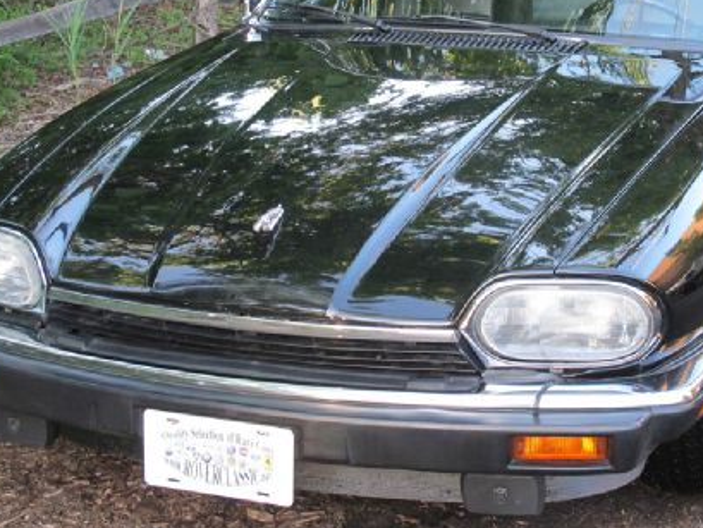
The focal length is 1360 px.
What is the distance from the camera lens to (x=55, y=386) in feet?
9.25

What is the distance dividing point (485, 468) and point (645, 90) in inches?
49.7

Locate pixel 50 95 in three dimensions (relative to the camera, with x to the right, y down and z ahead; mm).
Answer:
(-1526, -855, 6917)

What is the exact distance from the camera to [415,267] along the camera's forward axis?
2.71 m

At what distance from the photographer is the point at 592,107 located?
3317 millimetres

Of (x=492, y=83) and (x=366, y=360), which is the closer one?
(x=366, y=360)

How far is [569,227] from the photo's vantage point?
2754mm

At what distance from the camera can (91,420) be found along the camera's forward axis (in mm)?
2807

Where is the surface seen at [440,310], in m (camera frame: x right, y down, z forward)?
(0.17, 0.09, 2.62)

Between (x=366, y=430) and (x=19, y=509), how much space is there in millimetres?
1104

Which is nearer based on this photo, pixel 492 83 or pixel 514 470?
pixel 514 470

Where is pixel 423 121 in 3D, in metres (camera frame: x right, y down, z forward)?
(0.17, -0.35, 3.28)

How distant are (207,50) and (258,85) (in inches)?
18.4

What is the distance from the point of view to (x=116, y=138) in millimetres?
3367

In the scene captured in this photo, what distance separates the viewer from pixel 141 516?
325 cm

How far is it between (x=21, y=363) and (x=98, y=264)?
26cm

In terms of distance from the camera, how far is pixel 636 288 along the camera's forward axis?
103 inches

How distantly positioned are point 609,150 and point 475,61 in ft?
2.26

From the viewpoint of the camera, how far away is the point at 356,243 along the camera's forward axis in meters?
2.78

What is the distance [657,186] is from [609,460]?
65 centimetres

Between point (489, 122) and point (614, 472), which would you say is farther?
point (489, 122)
